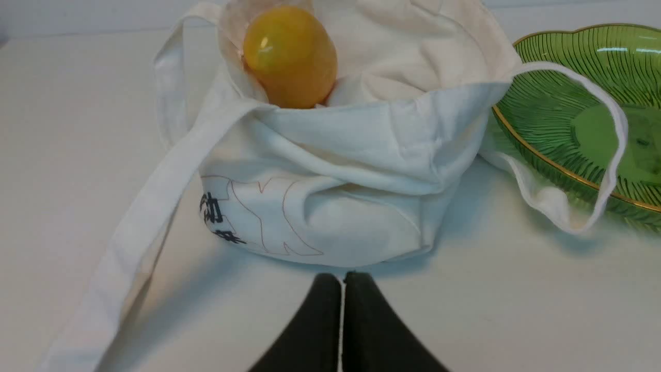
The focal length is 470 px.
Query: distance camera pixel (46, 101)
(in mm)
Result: 422
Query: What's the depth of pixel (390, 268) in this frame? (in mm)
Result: 281
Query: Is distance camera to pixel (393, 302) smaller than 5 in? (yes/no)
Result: no
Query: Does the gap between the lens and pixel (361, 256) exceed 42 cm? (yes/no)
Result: no
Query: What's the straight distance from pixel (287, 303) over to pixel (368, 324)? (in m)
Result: 0.184
